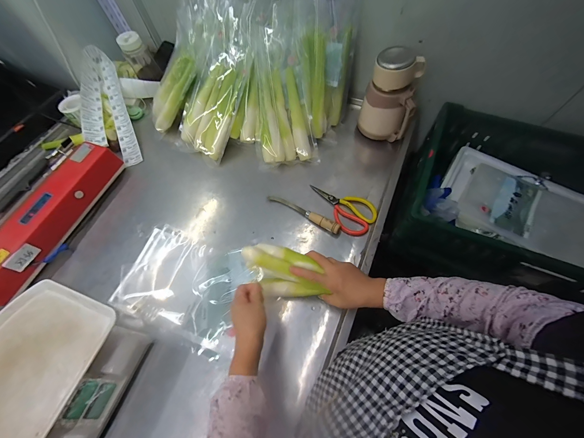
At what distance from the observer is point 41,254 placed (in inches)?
23.45

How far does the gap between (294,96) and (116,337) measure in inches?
27.23

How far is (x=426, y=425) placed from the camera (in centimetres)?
19.6

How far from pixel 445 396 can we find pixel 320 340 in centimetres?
33.0

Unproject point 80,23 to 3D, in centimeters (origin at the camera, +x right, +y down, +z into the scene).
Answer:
(-70.2, -65.1, 82.6)

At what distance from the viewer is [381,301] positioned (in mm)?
433

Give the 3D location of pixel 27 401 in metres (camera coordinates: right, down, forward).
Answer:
(-0.419, 0.288, 0.393)

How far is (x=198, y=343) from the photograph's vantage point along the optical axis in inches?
20.37

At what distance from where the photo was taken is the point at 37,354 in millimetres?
422

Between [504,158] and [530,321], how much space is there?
2.146 feet

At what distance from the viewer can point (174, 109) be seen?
0.761m

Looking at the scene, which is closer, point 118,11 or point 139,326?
point 139,326

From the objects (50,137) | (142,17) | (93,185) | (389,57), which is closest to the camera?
(389,57)

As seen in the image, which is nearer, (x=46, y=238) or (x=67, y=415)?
(x=67, y=415)

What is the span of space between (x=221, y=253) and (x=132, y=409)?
1.119 ft

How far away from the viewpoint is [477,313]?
0.361 meters

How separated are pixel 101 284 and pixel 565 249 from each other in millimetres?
1125

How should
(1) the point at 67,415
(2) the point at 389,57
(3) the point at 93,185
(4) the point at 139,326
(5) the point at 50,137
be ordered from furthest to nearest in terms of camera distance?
(5) the point at 50,137 → (3) the point at 93,185 → (2) the point at 389,57 → (4) the point at 139,326 → (1) the point at 67,415

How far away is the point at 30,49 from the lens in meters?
0.929

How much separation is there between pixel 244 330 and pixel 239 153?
1.660ft

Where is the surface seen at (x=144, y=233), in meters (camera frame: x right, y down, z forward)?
(-0.387, 0.038, 0.652)

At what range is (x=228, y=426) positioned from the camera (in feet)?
1.051

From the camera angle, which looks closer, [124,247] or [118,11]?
[124,247]
